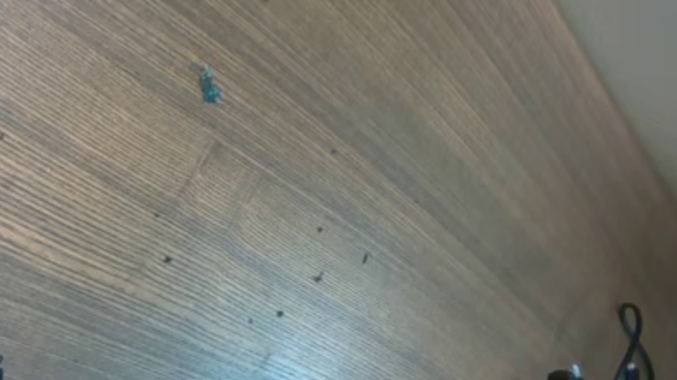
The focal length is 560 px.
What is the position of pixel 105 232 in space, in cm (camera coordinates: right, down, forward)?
(-11.5, 2.1, 26.5)

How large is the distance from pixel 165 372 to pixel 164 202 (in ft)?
0.30

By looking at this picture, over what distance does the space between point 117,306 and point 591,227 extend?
0.48m

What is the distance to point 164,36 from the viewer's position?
0.28m

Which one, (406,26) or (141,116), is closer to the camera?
(141,116)

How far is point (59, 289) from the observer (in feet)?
0.83

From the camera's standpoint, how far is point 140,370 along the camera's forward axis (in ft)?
0.93

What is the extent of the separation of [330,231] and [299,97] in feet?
0.29

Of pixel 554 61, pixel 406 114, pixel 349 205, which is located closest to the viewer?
pixel 349 205

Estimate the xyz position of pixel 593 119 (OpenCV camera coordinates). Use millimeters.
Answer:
(245, -68, 568)

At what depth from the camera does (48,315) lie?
25.0cm

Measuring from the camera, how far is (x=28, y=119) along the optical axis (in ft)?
0.78

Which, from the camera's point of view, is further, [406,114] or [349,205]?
[406,114]

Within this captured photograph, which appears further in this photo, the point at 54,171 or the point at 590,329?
the point at 590,329

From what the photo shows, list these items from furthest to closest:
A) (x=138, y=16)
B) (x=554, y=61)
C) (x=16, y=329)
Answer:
1. (x=554, y=61)
2. (x=138, y=16)
3. (x=16, y=329)

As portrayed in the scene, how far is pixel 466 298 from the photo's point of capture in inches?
18.26

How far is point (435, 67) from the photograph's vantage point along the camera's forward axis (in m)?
0.41

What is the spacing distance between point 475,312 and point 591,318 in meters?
0.21

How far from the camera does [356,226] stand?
0.38 m

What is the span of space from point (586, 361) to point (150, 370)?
493 millimetres

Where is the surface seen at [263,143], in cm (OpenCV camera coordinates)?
(-4.4, -2.7, 32.2)

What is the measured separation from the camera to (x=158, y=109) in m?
0.28

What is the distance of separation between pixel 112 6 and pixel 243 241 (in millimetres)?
143
